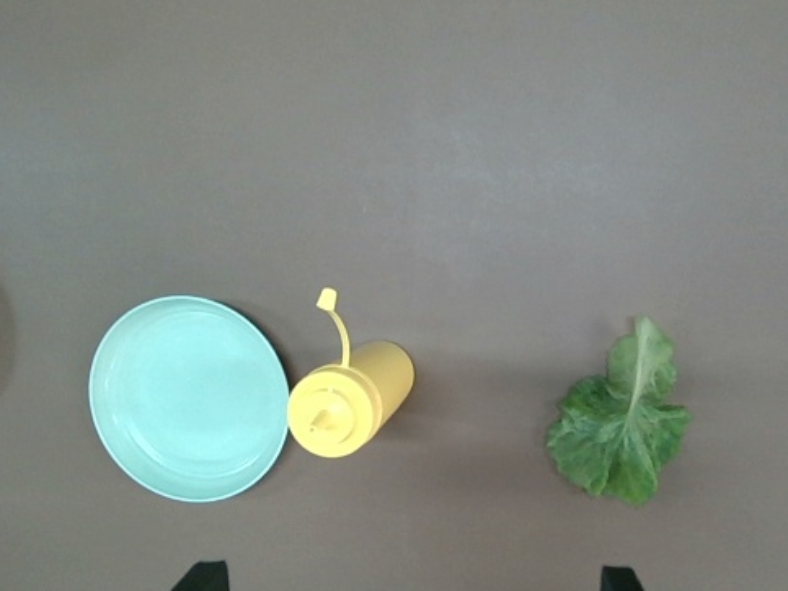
Q1. Whats the length of the lettuce
(A) 2.9 inches
(B) 6.2 inches
A1. B

Q2. teleop here, will the lettuce fit between the pads at 7 inches open?
(A) No
(B) Yes
A2. B

Q3. If I drew a straight line from the bottle at column 351, row 402 to the lettuce at column 622, row 428, how long would it be?
(A) 20.5 inches
(B) 10.1 inches
A3. B

Q4. what depth is the bottle at
(A) 16.9 inches
(B) 8.3 inches
(C) 2.0 inches
(D) 4.1 inches
A4. A

